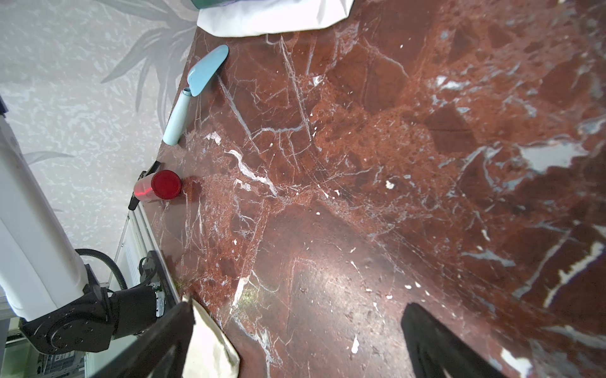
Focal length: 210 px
left or right for the blue trowel @ [196, 91]
Return JSON.
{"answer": "left"}
What advance is still needed to bring the fingertips level with the blue trowel @ [196, 91]? In centimeters, please. Return JSON.
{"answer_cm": 30.9}
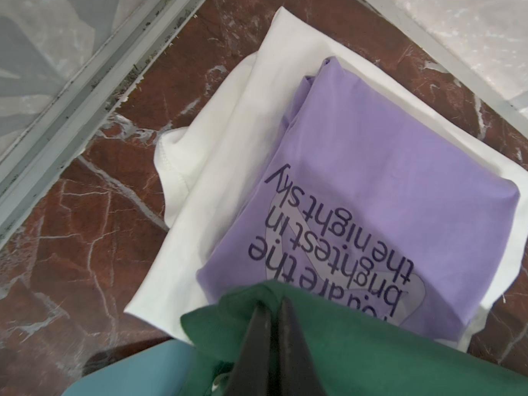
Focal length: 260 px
left or right for the lilac tee @ [385, 177]
Return JSON.
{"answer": "right"}
What advance is still needed to bring the fingertips level with the lilac tee @ [385, 177]? In centimeters, please. Return JSON.
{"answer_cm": 11.0}
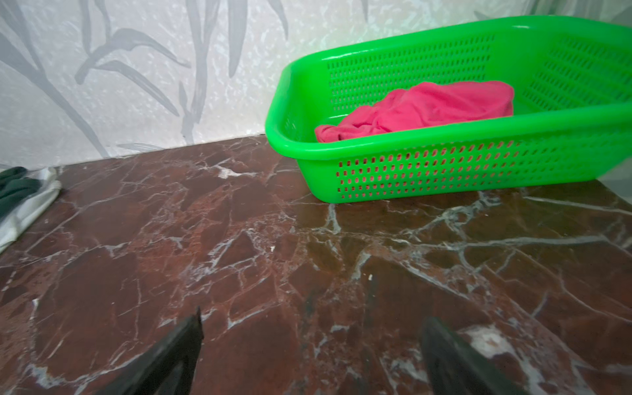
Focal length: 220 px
left or right for the bright green perforated plastic basket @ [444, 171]
Return JSON.
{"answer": "right"}
What advance is still needed to bring the fingertips level with the pink-red t-shirt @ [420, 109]? In centimeters, please. Return JSON.
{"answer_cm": 21.7}
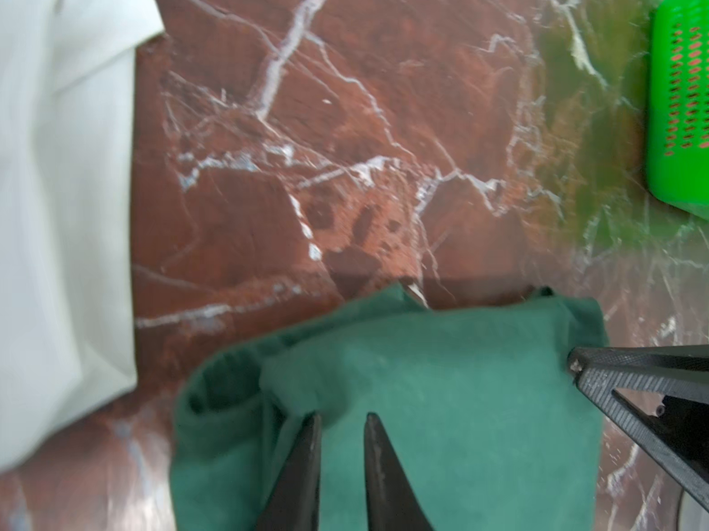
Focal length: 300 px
left or right for the green cloth @ [451, 387]
Return JSON.
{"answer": "right"}
What advance is still needed to bring the fingertips level with the green cloth @ [451, 387]? In centimeters, please. Return JSON.
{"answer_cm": 3.5}
